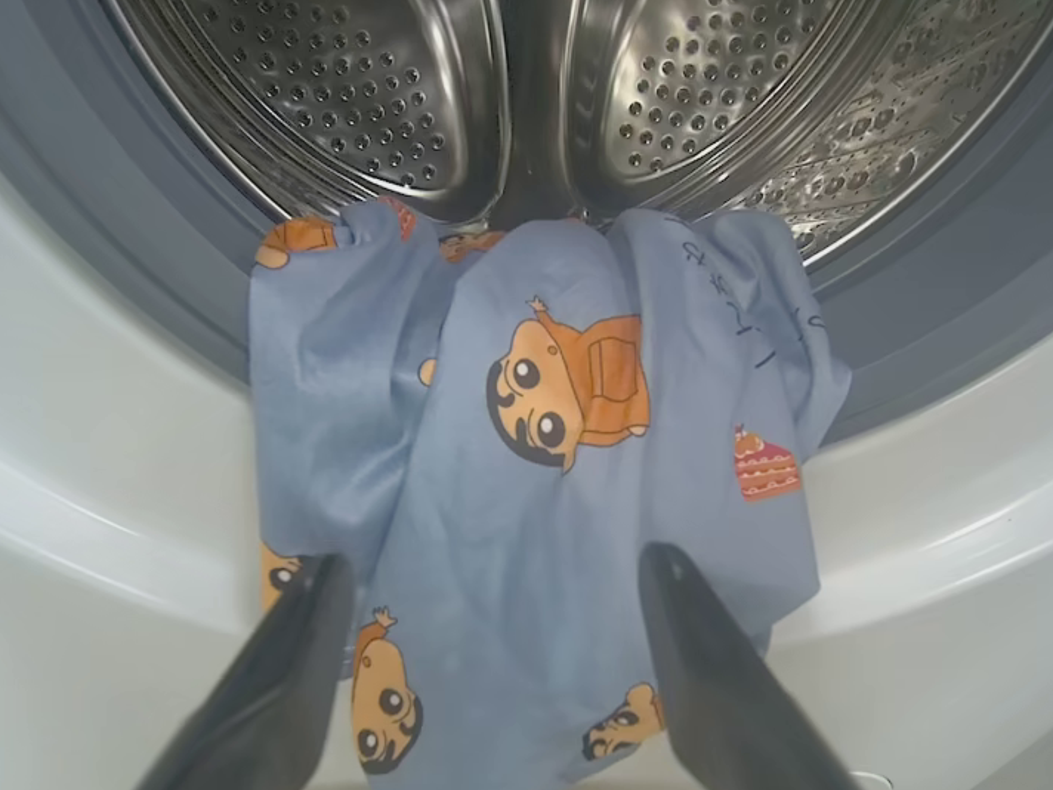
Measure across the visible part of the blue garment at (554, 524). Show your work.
Real size ≈ 14.1 cm
Edges: (262, 533), (806, 518)
Apparent size = √((806 - 262)² + (533 - 518)²) = 544 px
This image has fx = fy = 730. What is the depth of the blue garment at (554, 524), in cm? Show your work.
Distance = focal length × real size / apparent size = 730 × 14.1 / 544 = 18.9 cm
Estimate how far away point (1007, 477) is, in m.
0.242
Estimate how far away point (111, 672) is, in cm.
23.4
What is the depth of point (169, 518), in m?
0.215
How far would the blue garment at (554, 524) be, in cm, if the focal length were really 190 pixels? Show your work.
Distance = focal length × real size / apparent size = 190 × 14.1 / 544 = 4.9 cm
